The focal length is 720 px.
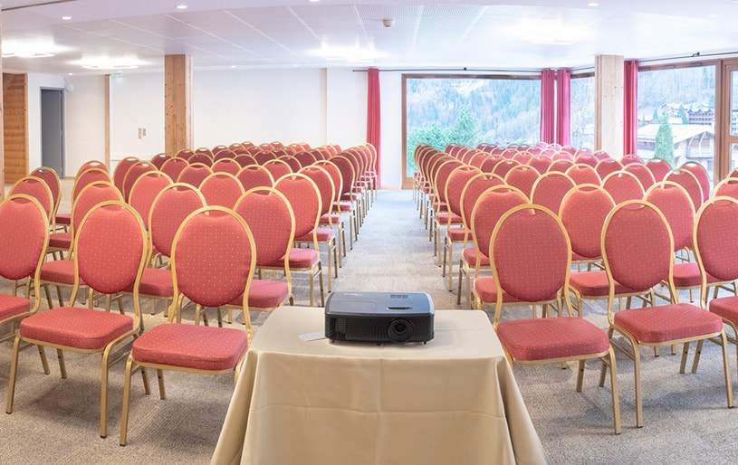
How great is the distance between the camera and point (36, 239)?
4.35m

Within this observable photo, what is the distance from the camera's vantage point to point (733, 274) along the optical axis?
4434 mm

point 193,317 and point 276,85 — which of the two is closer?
point 193,317

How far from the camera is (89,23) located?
10836 mm

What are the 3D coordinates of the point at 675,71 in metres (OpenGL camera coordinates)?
(7.05, 3.69, -16.42)

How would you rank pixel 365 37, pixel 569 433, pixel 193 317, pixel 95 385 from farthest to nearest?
1. pixel 365 37
2. pixel 193 317
3. pixel 95 385
4. pixel 569 433

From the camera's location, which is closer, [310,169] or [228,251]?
[228,251]

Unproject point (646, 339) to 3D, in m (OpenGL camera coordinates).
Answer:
(1.41, -0.55, -3.64)

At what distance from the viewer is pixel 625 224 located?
411 cm

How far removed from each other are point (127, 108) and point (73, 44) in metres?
7.91

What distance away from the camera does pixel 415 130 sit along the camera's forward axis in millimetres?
19734

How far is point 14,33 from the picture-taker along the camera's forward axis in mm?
11984

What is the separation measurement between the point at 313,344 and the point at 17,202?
9.60 feet

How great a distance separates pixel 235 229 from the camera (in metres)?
3.83

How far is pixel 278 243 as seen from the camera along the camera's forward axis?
4949mm

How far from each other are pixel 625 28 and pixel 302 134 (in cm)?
1029

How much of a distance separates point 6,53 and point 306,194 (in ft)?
38.6

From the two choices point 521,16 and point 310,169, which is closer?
point 310,169

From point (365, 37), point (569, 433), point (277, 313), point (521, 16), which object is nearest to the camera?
point (277, 313)

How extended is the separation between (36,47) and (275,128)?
727cm

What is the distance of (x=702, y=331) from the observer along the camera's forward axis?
3711 mm

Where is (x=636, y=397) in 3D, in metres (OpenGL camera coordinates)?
(1.37, -0.85, -3.66)

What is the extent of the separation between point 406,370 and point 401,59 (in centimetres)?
1518
